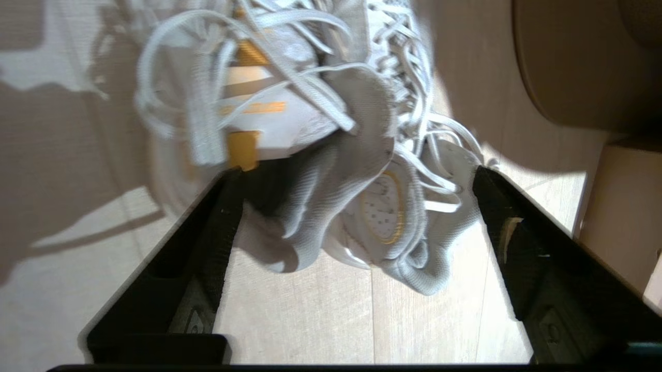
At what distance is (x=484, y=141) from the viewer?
1.252 ft

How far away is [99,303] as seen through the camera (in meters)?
0.236

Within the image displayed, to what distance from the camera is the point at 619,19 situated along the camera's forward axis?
41.3cm

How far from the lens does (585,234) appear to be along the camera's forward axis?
0.578 metres

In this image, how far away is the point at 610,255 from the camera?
0.550 metres
